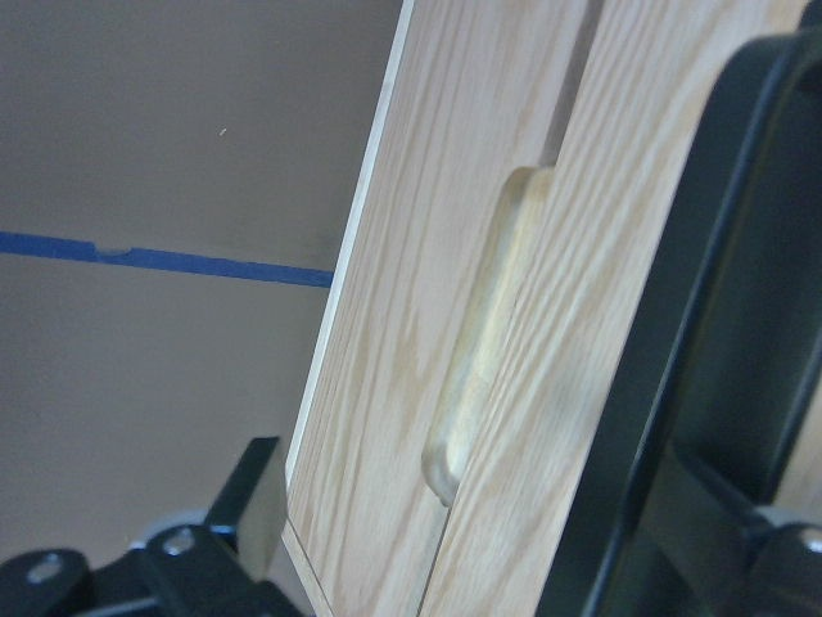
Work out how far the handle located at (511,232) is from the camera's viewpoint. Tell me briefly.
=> Maybe 21.3 cm.
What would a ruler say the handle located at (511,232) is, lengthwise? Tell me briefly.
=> 12.2 cm or so.
